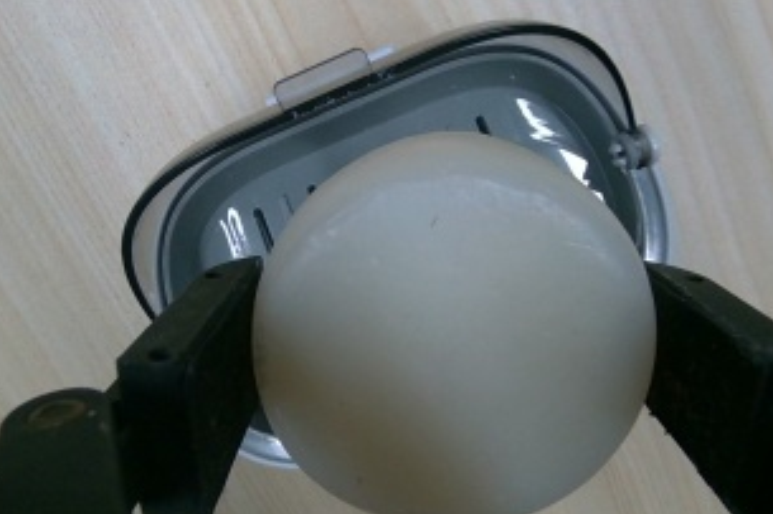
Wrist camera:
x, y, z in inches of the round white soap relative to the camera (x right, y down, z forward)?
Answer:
(0.3, 0.4, 3.1)
